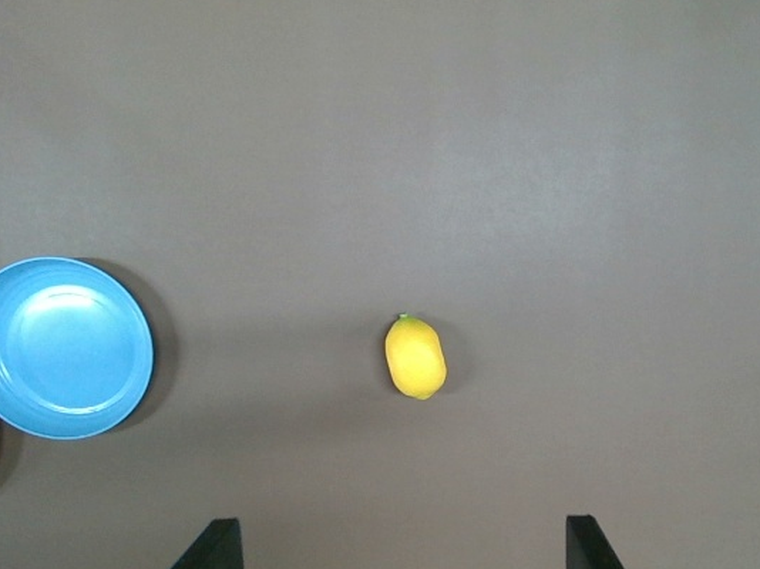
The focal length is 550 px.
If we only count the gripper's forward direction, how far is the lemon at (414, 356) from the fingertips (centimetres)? 39.7 centimetres
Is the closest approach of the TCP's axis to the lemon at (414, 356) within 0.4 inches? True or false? false
